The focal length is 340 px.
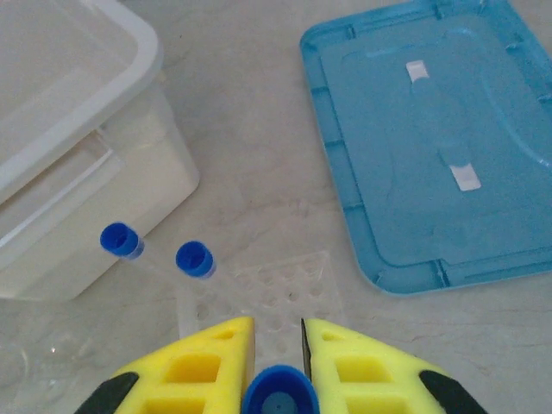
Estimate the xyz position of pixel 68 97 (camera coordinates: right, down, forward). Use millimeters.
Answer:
(-265, -144, 437)

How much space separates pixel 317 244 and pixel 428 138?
0.16 m

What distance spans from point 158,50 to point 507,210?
312 mm

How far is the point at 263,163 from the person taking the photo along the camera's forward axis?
362mm

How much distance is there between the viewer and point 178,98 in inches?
16.37

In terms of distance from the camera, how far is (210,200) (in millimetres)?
353

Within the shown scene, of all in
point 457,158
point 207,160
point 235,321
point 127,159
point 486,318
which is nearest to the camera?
point 235,321

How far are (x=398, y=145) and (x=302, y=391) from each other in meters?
0.32

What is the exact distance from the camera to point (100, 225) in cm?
27.6

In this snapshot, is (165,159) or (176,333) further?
(176,333)

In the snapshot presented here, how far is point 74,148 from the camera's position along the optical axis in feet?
0.65

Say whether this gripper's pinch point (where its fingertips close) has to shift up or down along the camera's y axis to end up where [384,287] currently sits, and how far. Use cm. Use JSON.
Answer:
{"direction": "down", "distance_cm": 3.4}

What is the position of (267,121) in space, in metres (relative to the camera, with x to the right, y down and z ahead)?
(-0.005, -0.098, 0.384)

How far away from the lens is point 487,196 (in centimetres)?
30.9

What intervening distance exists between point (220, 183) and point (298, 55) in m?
0.19

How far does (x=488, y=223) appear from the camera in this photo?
29.8 centimetres

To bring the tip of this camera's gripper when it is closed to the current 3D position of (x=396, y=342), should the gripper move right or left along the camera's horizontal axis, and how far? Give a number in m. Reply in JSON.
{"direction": "right", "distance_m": 0.101}

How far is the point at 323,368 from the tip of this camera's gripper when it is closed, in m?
0.03

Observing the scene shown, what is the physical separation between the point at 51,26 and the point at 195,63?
0.557ft

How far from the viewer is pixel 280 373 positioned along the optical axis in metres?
0.07

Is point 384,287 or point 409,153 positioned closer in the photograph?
point 384,287

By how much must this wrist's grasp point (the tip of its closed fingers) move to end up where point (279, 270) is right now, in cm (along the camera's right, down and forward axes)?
(0.5, 1.8, 19.5)

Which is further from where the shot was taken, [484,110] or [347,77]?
[347,77]

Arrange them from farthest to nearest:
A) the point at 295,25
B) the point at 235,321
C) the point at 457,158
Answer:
the point at 295,25
the point at 457,158
the point at 235,321

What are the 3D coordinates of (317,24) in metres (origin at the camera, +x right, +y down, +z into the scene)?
(0.056, -0.225, 0.413)

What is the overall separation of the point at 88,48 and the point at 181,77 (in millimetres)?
116

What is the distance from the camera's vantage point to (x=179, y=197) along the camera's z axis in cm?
34.0
